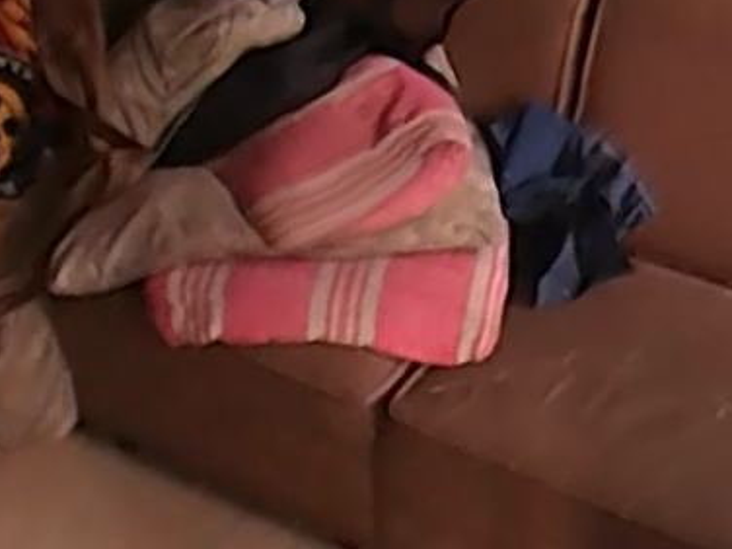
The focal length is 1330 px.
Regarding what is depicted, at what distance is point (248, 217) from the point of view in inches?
73.45

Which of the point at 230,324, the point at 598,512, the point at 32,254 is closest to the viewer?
the point at 598,512

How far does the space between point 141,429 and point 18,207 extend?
0.376m

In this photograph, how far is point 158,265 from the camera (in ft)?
6.168

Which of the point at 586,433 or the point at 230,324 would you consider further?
the point at 230,324

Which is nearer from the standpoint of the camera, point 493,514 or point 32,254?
point 493,514

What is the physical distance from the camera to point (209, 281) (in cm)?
184.4

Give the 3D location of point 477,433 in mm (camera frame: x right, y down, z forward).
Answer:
(140, 197, 1655)

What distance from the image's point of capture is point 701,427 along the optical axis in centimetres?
156.1

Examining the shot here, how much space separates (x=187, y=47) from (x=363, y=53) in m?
0.264

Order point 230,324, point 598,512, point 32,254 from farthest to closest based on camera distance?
point 32,254 > point 230,324 > point 598,512

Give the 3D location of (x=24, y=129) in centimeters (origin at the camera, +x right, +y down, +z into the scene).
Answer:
(-51.4, -22.2, 210.3)

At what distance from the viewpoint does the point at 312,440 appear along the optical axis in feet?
6.067

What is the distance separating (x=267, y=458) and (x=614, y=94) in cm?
73.7

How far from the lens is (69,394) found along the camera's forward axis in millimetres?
2081

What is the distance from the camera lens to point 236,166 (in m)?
1.952

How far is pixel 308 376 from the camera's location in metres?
1.783

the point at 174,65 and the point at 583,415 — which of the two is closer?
the point at 583,415

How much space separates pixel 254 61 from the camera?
6.449 feet

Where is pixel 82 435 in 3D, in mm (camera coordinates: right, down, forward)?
(-425, 243, 2110)

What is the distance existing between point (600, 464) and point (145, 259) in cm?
70.0

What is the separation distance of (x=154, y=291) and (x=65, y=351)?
0.237 m

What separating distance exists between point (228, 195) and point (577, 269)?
1.614 ft
